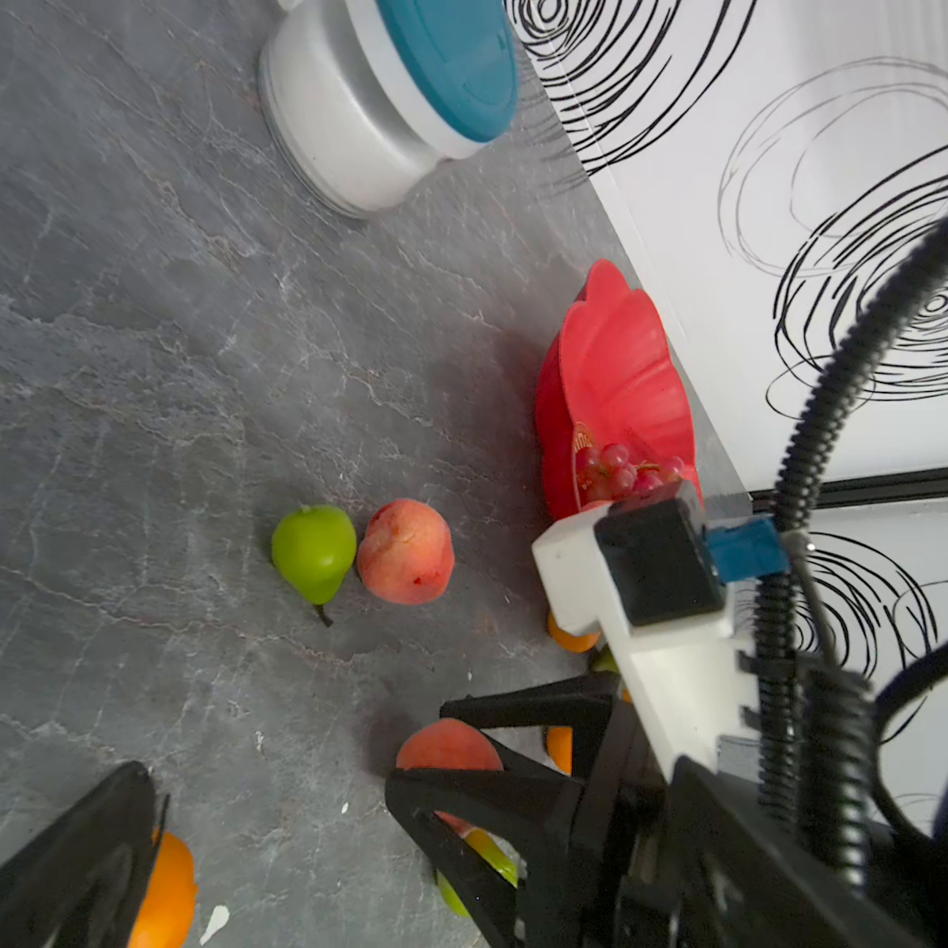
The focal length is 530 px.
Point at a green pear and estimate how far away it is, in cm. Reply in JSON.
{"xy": [316, 531], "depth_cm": 18.8}
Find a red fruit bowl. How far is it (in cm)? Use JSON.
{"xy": [611, 396], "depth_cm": 45.3}
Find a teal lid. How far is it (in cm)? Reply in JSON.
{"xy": [453, 37], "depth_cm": 19.5}
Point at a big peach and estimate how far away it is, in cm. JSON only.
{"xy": [405, 558], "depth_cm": 21.1}
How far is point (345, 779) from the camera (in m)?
0.214
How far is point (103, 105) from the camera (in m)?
0.179
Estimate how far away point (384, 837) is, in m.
0.224
